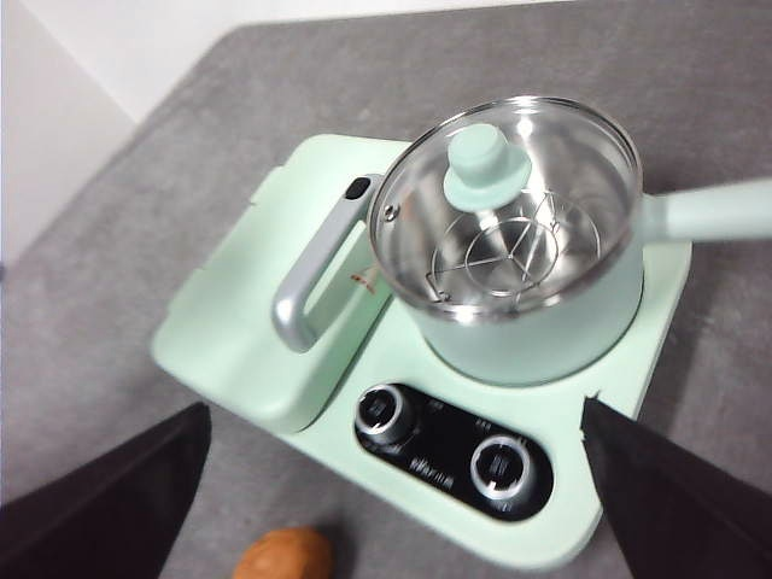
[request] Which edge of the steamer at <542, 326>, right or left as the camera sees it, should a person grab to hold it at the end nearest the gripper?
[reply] left
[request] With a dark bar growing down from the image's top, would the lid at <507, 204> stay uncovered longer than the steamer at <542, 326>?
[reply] no
